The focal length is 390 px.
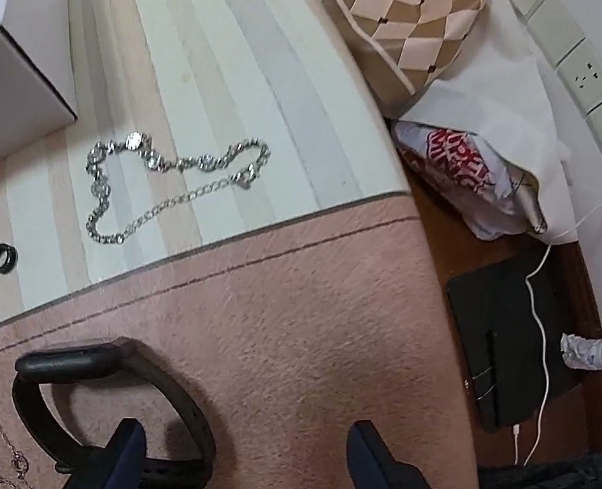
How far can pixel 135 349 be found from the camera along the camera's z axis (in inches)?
4.74

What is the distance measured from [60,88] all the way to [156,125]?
4.8cm

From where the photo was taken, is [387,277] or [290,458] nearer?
[290,458]

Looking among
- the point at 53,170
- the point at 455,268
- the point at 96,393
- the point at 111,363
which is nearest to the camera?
the point at 111,363

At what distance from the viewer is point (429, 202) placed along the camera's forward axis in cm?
64.7

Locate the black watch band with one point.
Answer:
(114, 409)

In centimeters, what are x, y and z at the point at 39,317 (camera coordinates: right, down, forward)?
(-10.6, 2.6, 13.3)

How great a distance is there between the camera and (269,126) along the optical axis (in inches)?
6.34

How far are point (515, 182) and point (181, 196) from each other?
18.48 inches

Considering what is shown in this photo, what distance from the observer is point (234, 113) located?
0.162 m

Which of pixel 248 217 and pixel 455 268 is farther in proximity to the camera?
pixel 455 268

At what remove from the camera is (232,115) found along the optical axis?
0.529 feet

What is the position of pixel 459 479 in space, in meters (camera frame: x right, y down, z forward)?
(0.069, 0.091, 0.131)

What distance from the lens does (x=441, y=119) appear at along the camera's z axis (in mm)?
518

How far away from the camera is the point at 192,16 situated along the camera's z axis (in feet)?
0.581

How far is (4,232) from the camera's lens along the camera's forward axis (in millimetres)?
141

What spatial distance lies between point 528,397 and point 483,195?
34.7 centimetres
